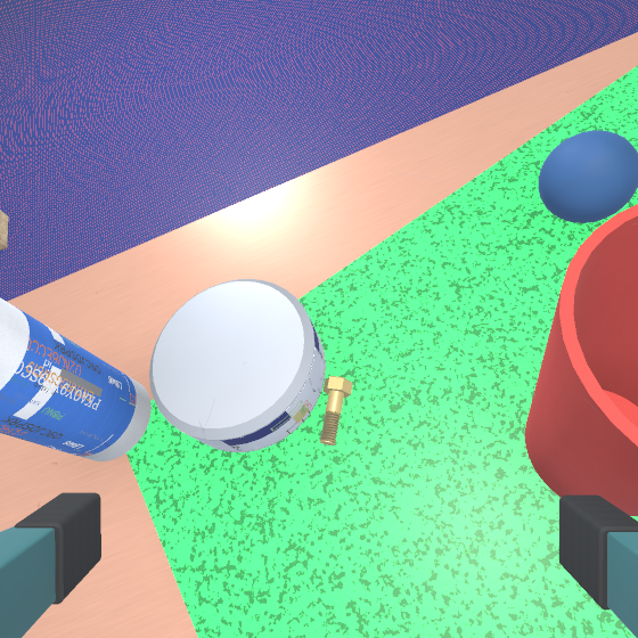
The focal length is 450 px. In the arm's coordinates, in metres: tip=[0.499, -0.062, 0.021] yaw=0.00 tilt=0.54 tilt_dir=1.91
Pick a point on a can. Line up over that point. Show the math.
Can: at (238, 366)
Going straight down, the gripper lands at: (374, 543)
Error right in the image ≈ -0.057 m
Error up in the image ≈ 0.073 m
Image right, in the arm's axes = (cos(yaw), sin(yaw)) = (cos(0.00), sin(0.00)) = (1.000, 0.000)
Image up, in the arm's axes = (-sin(yaw), cos(yaw)) = (0.000, 1.000)
Move = error right × image right + error up × image up = -0.057 × (1.000, 0.000) + 0.073 × (0.000, 1.000) = (-0.057, 0.073) m
New position = tip + move = (0.499, -0.062) + (-0.057, 0.073) = (0.442, 0.011) m
Distance to move = √((-0.057)² + 0.073²) = 0.093 m
Lined up before moving (within 0.02 m)? 0.093 ≥ 0.02, so no
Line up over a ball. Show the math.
Ball: at (589, 177)
Going straight down, the gripper lands at: (374, 543)
Error right in the image ≈ 0.113 m
Error up in the image ≈ 0.154 m
Image right, in the arm's axes = (cos(yaw), sin(yaw)) = (cos(0.00), sin(0.00)) = (1.000, 0.000)
Image up, in the arm's axes = (-sin(yaw), cos(yaw)) = (0.000, 1.000)
Move = error right × image right + error up × image up = 0.113 × (1.000, 0.000) + 0.154 × (0.000, 1.000) = (0.113, 0.154) m
New position = tip + move = (0.499, -0.062) + (0.113, 0.154) = (0.612, 0.092) m
Distance to move = √(0.113² + 0.154²) = 0.191 m
Lined up before moving (within 0.02 m)? 0.191 ≥ 0.02, so no
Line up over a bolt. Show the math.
Bolt: at (334, 407)
Going straight down, the gripper lands at: (374, 543)
Error right in the image ≈ -0.016 m
Error up in the image ≈ 0.058 m
Image right, in the arm's axes = (cos(yaw), sin(yaw)) = (cos(0.00), sin(0.00)) = (1.000, 0.000)
Image up, in the arm's axes = (-sin(yaw), cos(yaw)) = (0.000, 1.000)
Move = error right × image right + error up × image up = -0.016 × (1.000, 0.000) + 0.058 × (0.000, 1.000) = (-0.016, 0.058) m
New position = tip + move = (0.499, -0.062) + (-0.016, 0.058) = (0.483, -0.004) m
Distance to move = √((-0.016)² + 0.058²) = 0.060 m
Lined up before moving (within 0.02 m)? 0.060 ≥ 0.02, so no
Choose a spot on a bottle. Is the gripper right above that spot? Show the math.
Bottle: at (65, 392)
Going straight down, the gripper lands at: (374, 543)
Error right in the image ≈ -0.122 m
Error up in the image ≈ 0.055 m
Image right, in the arm's axes = (cos(yaw), sin(yaw)) = (cos(0.00), sin(0.00)) = (1.000, 0.000)
Image up, in the arm's axes = (-sin(yaw), cos(yaw)) = (0.000, 1.000)
Move = error right × image right + error up × image up = -0.122 × (1.000, 0.000) + 0.055 × (0.000, 1.000) = (-0.122, 0.055) m
New position = tip + move = (0.499, -0.062) + (-0.122, 0.055) = (0.377, -0.007) m
Distance to move = √((-0.122)² + 0.055²) = 0.134 m
Lined up (within 0.02 m)? 0.134 ≥ 0.02, so no
